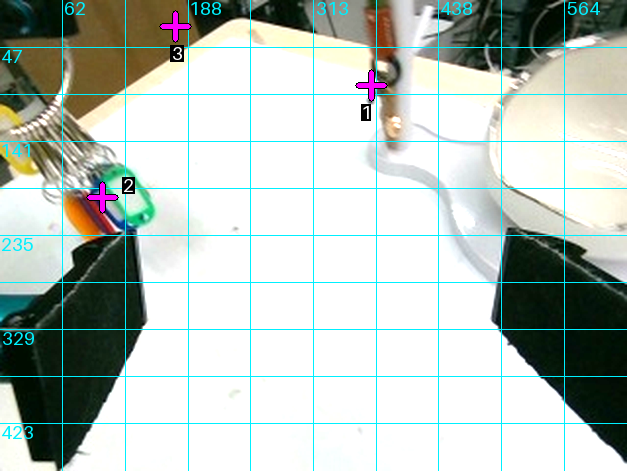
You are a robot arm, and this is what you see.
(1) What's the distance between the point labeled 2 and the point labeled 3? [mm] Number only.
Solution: 1313
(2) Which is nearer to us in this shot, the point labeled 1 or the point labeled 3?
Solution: point labeled 1
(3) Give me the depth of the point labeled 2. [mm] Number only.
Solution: 231
